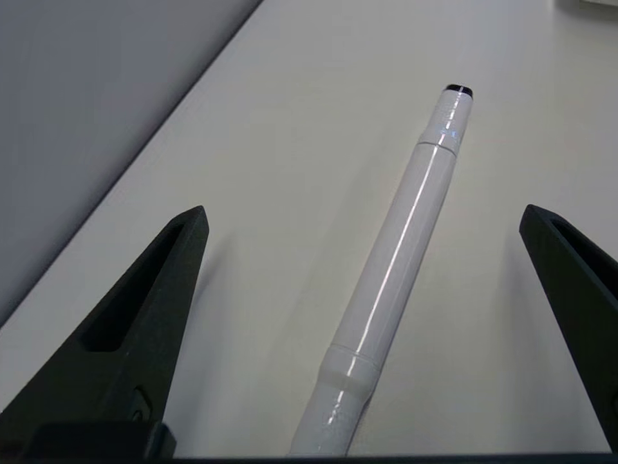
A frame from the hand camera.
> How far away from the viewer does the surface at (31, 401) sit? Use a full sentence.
From the viewpoint of this photo, the surface at (31, 401) is 6.5cm away.
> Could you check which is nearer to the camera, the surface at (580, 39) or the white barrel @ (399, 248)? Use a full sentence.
Weighing the surface at (580, 39) against the white barrel @ (399, 248) for camera distance, the nearer is the white barrel @ (399, 248).
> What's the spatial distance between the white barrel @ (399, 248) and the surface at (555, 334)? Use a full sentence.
The surface at (555, 334) lies at a distance from the white barrel @ (399, 248) of about 5.8cm.
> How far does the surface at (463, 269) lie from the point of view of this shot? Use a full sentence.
The scene depth at the surface at (463, 269) is 14.4cm.
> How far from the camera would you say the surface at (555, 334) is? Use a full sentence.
The camera is separated from the surface at (555, 334) by 12.9cm.
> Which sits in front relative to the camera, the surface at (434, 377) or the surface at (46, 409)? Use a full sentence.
Depth-wise, of the surface at (434, 377) and the surface at (46, 409), the nearer is the surface at (46, 409).
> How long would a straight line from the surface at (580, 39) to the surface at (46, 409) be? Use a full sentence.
The distance of the surface at (580, 39) from the surface at (46, 409) is about 25.3cm.
